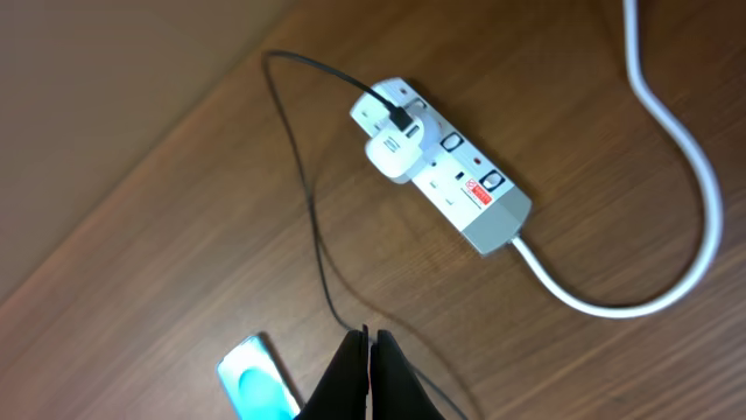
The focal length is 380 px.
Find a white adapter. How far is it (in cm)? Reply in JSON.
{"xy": [426, 153], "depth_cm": 34.1}
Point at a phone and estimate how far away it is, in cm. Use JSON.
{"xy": [262, 397], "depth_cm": 40.2}
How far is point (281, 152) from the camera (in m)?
0.451
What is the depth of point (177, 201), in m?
0.497
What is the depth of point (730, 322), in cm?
28.4
